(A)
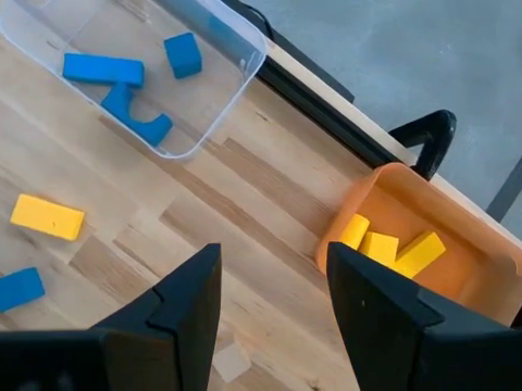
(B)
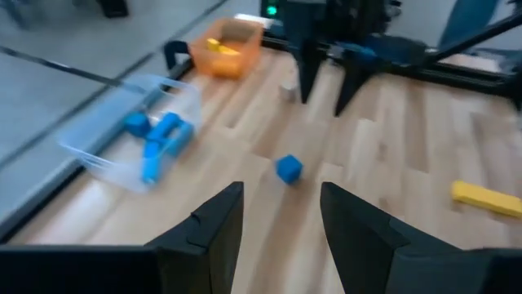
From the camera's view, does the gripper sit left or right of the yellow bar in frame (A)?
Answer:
Right
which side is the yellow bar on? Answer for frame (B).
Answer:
Right
